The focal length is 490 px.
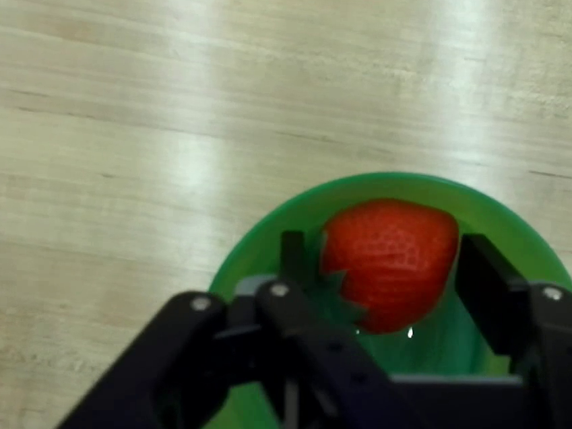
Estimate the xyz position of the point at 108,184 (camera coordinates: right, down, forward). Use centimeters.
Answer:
(-7.0, -1.2, 19.6)

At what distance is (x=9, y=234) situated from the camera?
0.648ft

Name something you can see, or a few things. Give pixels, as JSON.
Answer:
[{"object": "green bowl", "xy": [510, 237]}]

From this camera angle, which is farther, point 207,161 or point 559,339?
point 207,161

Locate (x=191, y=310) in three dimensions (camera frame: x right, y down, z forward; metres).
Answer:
(-0.021, 0.021, 0.111)

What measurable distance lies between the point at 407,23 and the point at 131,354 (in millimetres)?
159

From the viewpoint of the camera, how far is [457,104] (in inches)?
7.56

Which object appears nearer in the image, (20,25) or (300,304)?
(300,304)

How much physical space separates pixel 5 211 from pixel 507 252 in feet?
0.624

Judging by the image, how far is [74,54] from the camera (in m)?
0.196

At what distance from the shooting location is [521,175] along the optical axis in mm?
192

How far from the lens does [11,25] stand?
196 millimetres

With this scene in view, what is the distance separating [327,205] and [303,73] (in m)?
0.058

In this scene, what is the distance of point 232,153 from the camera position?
195 millimetres

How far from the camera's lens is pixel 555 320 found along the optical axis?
10.8 centimetres

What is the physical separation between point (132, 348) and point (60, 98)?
134mm

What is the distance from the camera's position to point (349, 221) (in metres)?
0.163

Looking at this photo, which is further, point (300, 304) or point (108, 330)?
point (108, 330)
